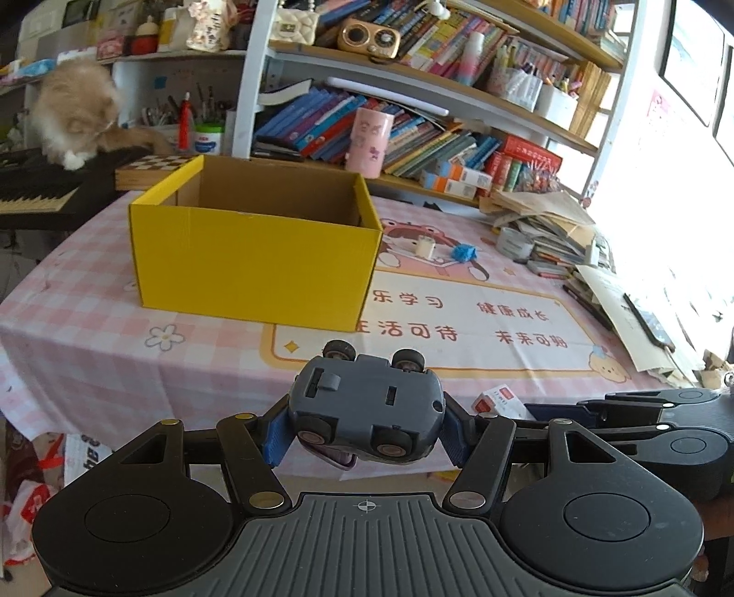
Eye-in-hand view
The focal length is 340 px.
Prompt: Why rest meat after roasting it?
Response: Resting lets the meat hold on to more of its juices when it is cut.

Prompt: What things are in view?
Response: In view are a toy car in a gripper, a yellow box, a table with a pink cloth, shelves of books, a cat and a keyboard instrument.

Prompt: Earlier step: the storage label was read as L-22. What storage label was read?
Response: It was L-22.

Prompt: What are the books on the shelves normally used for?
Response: They are normally used for reading and studying.

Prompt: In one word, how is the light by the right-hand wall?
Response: Bright.

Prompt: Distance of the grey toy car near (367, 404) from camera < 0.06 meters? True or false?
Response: False.

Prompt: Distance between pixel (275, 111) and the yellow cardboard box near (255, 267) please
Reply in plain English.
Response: roughly 0.639 meters

